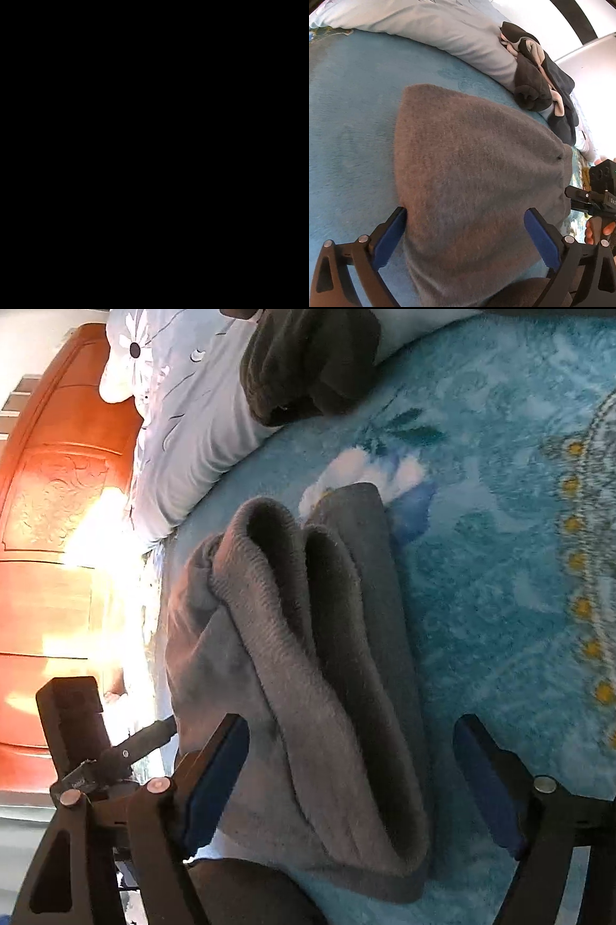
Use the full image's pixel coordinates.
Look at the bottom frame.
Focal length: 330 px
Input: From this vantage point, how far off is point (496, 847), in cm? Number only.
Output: 8.4
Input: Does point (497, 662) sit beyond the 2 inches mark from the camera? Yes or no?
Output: Yes
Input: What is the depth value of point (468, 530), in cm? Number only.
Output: 11.2
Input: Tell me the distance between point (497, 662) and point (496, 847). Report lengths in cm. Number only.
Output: 7.2
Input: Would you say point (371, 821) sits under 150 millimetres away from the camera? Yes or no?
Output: Yes
